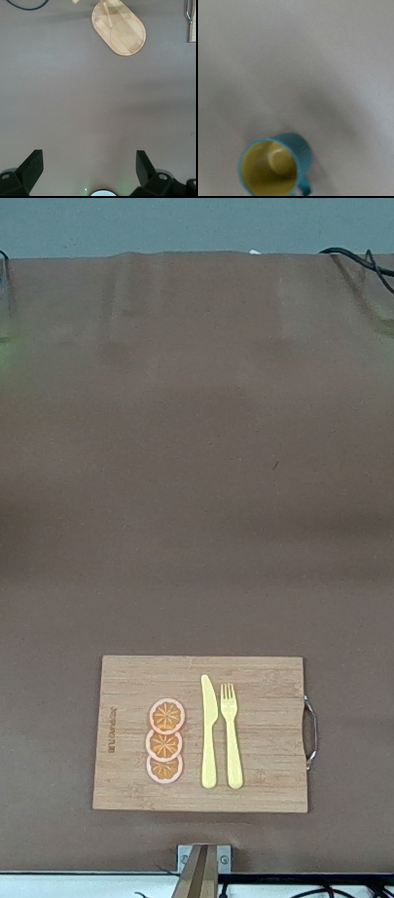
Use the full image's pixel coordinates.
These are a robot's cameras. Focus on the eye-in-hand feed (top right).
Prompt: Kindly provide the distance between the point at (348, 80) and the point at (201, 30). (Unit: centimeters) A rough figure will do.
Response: Estimated: 27 cm.

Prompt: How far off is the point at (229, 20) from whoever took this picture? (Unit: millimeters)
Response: 437 mm.

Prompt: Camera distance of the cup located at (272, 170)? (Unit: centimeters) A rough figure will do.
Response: Around 40 cm.

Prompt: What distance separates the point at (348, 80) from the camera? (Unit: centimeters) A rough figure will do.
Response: Roughly 38 cm from the viewpoint.

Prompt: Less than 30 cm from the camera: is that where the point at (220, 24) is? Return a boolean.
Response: false

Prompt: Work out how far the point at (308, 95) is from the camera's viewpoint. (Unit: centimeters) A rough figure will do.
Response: About 40 cm.

